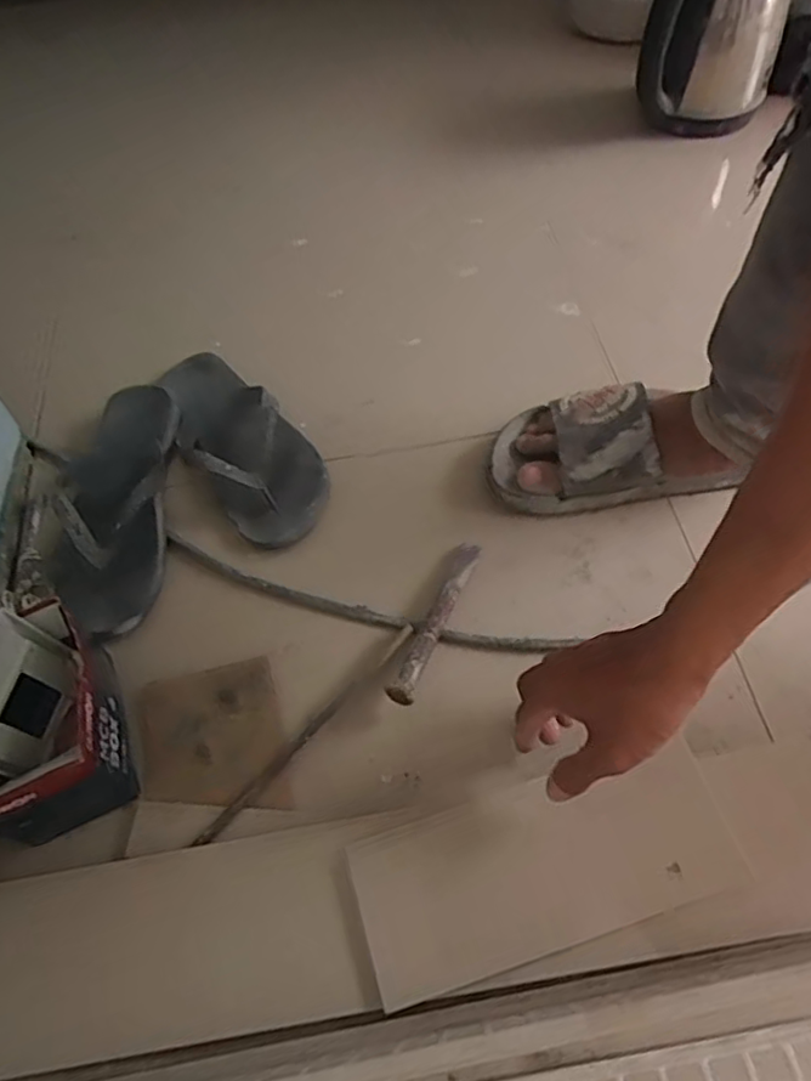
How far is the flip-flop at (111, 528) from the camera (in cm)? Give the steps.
Edge pixels: (121, 389), (100, 641)
Physical size: about 22.8 cm
Size in pixels = sqrt((121 - 100)^2 + (641 - 389)^2) = 253 px
Focal length: about 710 px
Distance from the camera = focal length * physical size / size in pixels = 710 * 22.8 / 253 = 64.0 cm
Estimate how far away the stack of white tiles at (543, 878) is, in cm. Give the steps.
Edge pixels: (363, 935), (715, 805)
Physical size: about 24.7 cm
Size in pixels = sqrt((715 - 363)^2 + (935 - 805)^2) = 375 px
Distance from the camera = focal length * physical size / size in pixels = 710 * 24.7 / 375 = 46.8 cm
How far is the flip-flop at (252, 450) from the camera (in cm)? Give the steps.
Edge pixels: (180, 361), (310, 532)
Physical size: about 20.5 cm
Size in pixels = sqrt((310 - 180)^2 + (532 - 361)^2) = 215 px
Distance from the camera = focal length * physical size / size in pixels = 710 * 20.5 / 215 = 67.7 cm
